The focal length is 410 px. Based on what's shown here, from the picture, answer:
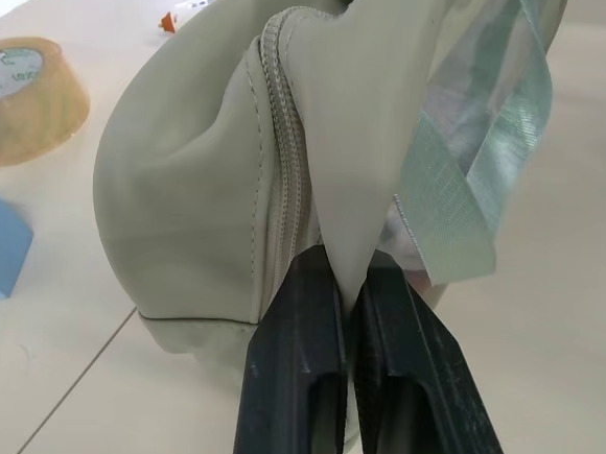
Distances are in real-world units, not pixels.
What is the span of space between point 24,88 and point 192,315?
268mm

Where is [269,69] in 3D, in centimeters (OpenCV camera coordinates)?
(-0.7, -3.4, 9.0)

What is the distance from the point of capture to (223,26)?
0.345 feet

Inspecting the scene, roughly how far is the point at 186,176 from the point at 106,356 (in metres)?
0.161

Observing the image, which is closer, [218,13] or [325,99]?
[325,99]

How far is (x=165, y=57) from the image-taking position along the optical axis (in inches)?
4.12

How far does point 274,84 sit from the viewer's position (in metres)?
0.089

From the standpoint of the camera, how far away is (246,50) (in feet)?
0.342

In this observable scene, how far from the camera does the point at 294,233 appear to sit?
105 millimetres

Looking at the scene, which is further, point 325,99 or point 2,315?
point 2,315

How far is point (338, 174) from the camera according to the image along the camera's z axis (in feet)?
0.248

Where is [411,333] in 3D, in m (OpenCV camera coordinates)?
(0.017, 0.017, 0.064)

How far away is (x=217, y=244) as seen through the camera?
0.356 feet

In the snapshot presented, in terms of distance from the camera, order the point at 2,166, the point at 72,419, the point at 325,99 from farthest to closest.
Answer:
the point at 2,166 > the point at 72,419 > the point at 325,99

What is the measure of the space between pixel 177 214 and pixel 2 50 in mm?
344

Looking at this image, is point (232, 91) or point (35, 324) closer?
point (232, 91)

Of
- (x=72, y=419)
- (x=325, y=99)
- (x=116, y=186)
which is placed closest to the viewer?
(x=325, y=99)

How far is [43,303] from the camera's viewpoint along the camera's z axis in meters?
0.239

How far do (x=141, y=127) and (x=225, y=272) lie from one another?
0.143 feet

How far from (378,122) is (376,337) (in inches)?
1.49

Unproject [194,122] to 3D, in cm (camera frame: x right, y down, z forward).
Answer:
(-2.7, -2.6, 10.2)

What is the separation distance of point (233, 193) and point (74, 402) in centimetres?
17.0

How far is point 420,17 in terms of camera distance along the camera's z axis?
3.27 inches
